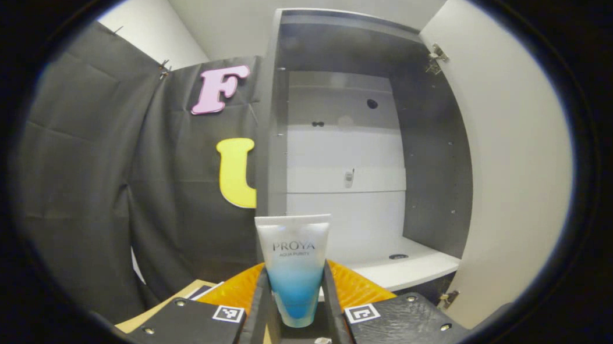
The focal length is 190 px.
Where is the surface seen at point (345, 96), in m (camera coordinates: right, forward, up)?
(0.139, 0.588, 0.299)

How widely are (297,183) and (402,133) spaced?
1.298 feet

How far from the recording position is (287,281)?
4.27 inches

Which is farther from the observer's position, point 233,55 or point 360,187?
point 233,55

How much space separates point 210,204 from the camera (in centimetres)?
67.8

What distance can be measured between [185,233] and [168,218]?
4.63 inches

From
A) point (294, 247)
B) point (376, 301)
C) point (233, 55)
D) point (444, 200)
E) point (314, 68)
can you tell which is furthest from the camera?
point (233, 55)

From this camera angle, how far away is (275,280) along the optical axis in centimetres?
11.0

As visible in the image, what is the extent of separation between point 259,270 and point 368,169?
19.44 inches

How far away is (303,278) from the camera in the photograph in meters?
0.109

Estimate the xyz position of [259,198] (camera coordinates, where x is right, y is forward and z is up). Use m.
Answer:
(-0.055, 0.211, -0.035)

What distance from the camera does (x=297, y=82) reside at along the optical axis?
1.941ft

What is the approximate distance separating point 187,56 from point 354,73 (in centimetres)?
190.9

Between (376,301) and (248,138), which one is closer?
(376,301)

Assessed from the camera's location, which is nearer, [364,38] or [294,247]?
[294,247]

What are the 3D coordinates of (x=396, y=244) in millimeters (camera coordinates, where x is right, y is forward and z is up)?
(262, 455, -235)

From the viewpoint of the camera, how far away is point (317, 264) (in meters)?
0.113

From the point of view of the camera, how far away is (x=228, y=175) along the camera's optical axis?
0.695 m

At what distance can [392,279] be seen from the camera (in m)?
0.251

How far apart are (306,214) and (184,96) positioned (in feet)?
3.018

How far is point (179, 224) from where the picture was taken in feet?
2.131

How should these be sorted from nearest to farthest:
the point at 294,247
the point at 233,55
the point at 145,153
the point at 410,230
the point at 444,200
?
the point at 294,247
the point at 444,200
the point at 410,230
the point at 145,153
the point at 233,55

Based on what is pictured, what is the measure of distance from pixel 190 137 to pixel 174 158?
13.7cm
